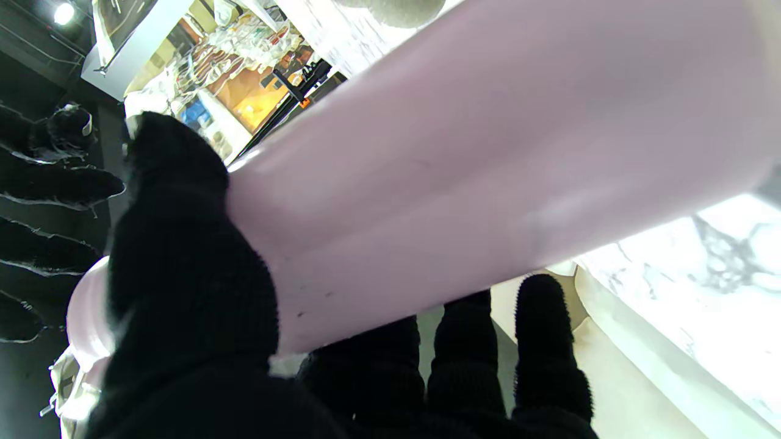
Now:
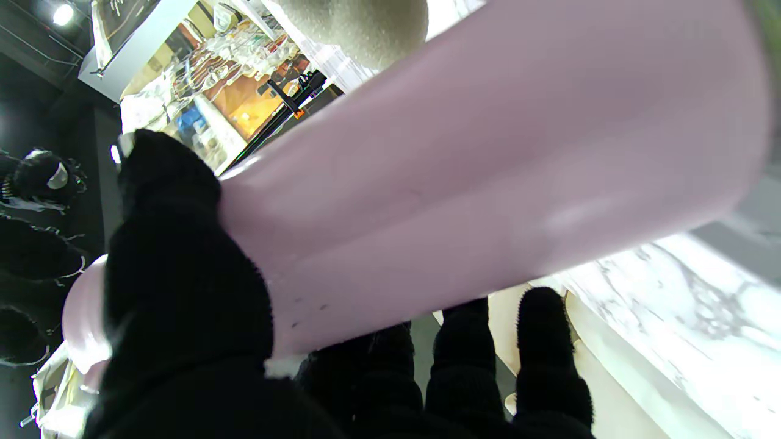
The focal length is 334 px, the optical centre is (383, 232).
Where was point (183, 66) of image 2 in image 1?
[185, 61]
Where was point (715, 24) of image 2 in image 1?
out of view
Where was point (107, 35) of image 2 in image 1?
[109, 32]
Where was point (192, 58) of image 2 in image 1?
[194, 53]
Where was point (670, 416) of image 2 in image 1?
[680, 389]
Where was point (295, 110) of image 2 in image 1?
[301, 99]
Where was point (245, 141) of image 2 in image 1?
[250, 134]
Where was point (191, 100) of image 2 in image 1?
[195, 94]
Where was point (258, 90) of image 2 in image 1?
[261, 82]
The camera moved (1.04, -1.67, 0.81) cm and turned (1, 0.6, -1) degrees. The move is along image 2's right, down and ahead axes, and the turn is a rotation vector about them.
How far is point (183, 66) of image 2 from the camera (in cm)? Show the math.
In image 1: (185, 61)
Lens distortion: small
With the camera's turn undone = (185, 61) rotated by (-1, -0.6, 1) degrees = (185, 64)
Parallax in x = 185 − 183 = 2 px, too small to triangulate
Depth ≈ 232.9 cm
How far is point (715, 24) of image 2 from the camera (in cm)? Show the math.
In image 1: out of view, so can't triangulate
Depth ≈ 5.4 cm
